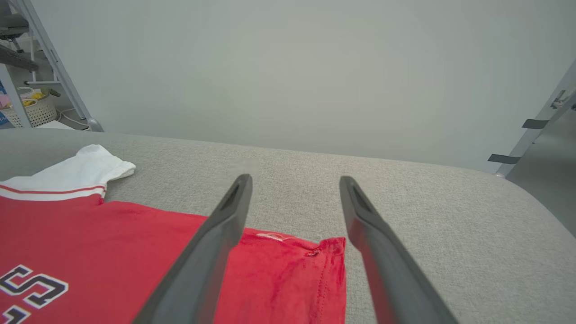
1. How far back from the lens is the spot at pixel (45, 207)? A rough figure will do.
25 centimeters
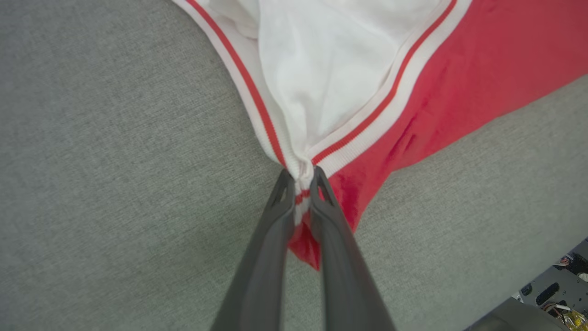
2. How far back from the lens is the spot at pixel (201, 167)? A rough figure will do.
12 centimeters
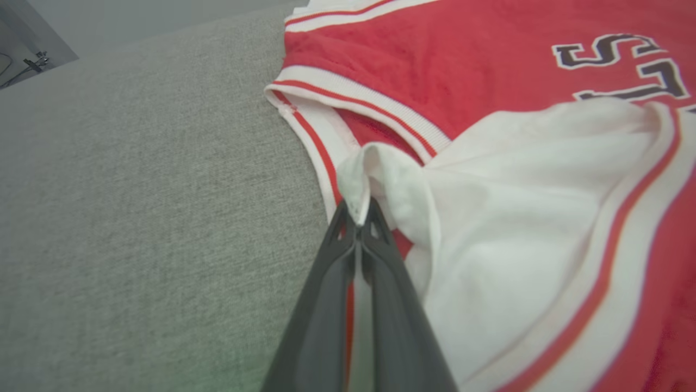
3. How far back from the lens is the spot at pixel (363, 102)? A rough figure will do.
12 centimeters
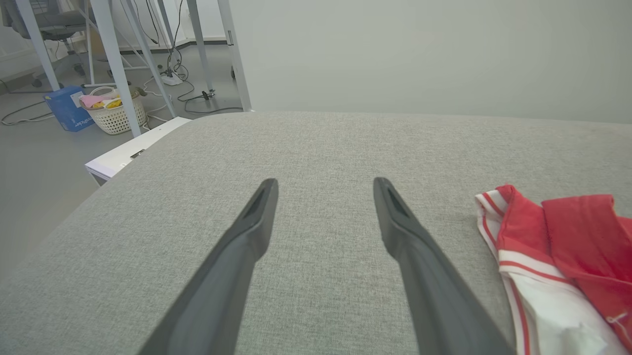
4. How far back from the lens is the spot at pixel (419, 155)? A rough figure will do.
29 centimeters
